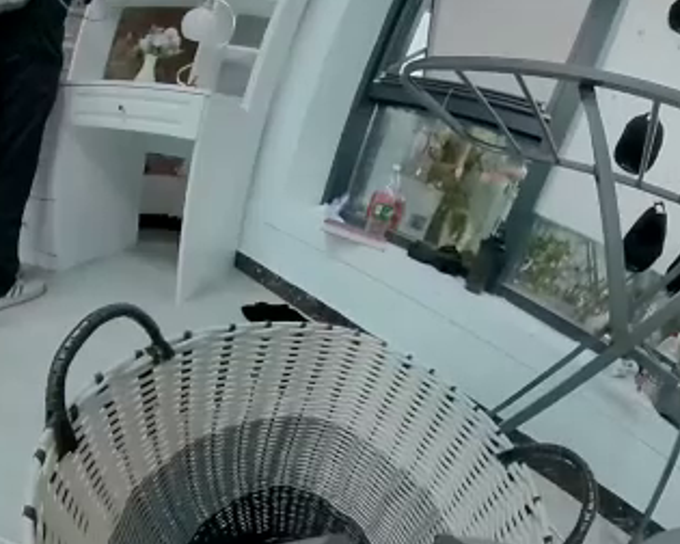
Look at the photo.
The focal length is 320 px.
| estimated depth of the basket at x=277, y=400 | 0.4m |
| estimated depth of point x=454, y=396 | 0.3m |
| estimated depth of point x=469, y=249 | 1.4m |
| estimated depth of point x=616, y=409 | 0.7m |
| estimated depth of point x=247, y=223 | 1.7m |
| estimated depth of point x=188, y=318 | 1.1m |
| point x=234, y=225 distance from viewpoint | 1.6m |
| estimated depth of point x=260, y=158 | 1.6m |
